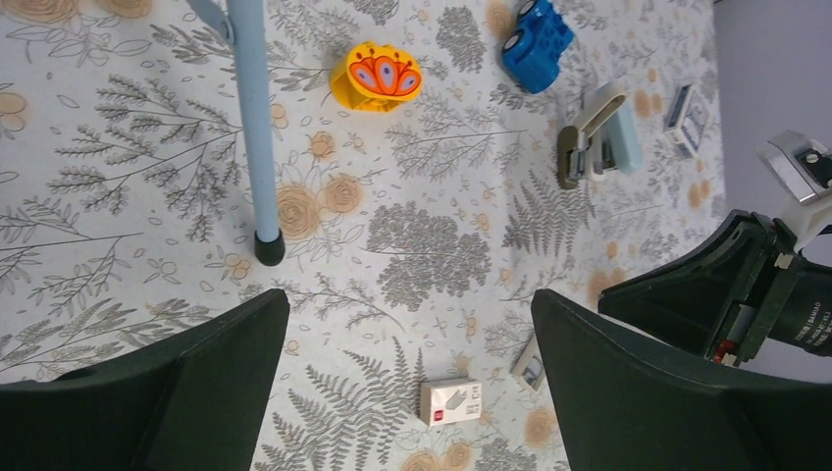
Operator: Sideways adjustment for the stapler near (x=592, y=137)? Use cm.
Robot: 19.5 right
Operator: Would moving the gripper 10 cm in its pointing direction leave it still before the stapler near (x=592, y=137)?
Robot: yep
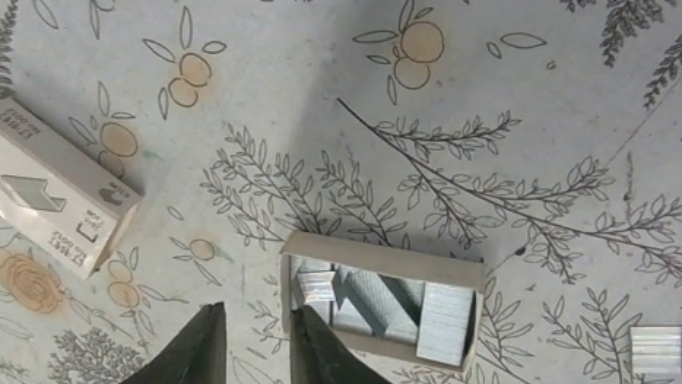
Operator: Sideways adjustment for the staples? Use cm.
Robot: 10.6 right
